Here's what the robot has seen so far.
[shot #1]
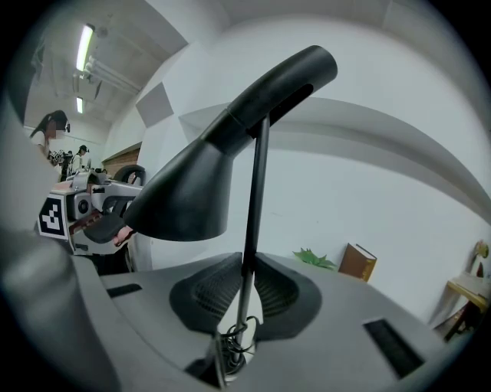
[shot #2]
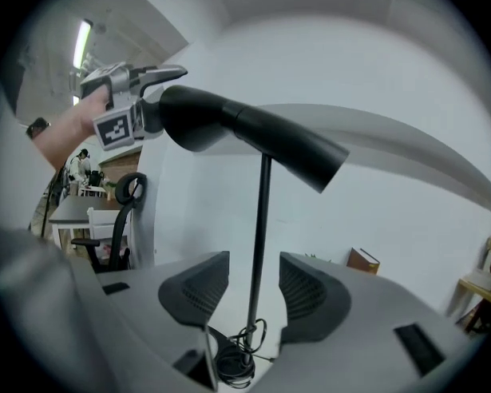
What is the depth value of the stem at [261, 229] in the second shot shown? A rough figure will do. Approx. 12 cm
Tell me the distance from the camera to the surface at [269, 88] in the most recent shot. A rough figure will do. Approx. 37 cm
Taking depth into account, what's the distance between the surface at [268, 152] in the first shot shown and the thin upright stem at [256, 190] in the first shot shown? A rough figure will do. Approx. 46 cm
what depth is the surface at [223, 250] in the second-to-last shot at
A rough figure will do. Approx. 55 cm
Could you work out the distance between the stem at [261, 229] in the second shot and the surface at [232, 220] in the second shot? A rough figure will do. Approx. 48 cm
